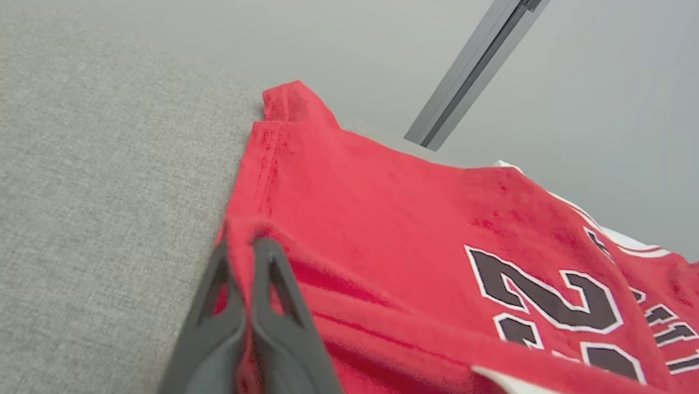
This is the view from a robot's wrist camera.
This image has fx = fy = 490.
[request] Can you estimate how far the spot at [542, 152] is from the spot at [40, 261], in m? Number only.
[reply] 0.747
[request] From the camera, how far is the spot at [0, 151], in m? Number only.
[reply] 0.184
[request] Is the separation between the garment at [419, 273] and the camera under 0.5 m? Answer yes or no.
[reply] Yes
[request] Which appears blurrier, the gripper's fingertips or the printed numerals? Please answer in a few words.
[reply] The gripper's fingertips
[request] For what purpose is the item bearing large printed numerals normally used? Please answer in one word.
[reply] Wearing
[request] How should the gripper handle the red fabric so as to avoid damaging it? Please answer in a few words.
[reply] Grip a fold and lift gently
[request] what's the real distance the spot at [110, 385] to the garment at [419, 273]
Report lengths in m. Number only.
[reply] 0.159
